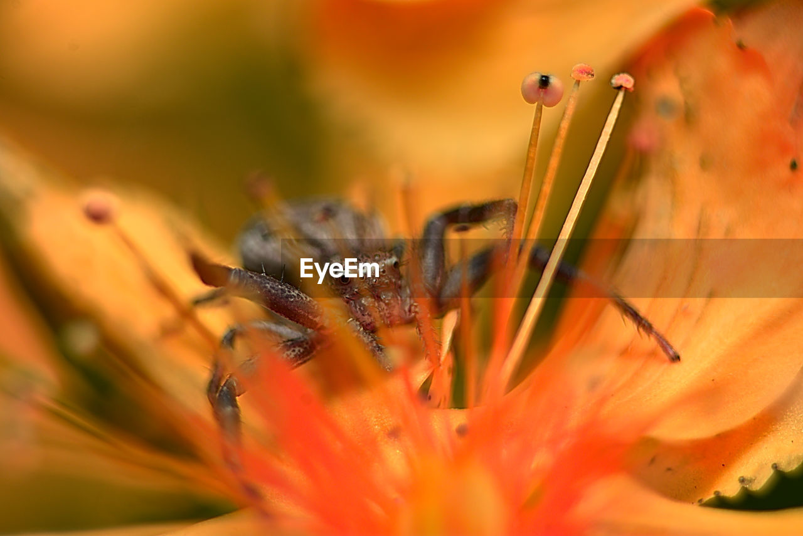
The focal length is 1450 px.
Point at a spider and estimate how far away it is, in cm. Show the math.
Pixel: (364, 291)
Edge pixels: (216, 291), (633, 307)
Size in pixels = sqrt((633 - 216)^2 + (307 - 291)^2) = 417 px
Real size ≈ 1.1 cm
Distance = focal length * real size / size in pixels = 1450 * 1.1 / 417 = 3.8 cm
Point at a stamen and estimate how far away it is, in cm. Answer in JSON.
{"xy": [564, 237], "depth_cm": 3.7}
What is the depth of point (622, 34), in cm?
4.2
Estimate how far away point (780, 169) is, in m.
0.036
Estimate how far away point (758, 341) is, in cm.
3.5
